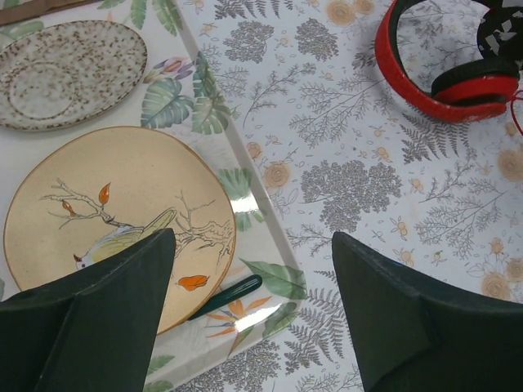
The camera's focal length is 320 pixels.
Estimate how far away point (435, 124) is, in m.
0.426
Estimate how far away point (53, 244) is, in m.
0.295
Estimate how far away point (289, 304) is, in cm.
34.0
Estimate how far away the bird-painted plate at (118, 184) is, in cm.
29.3
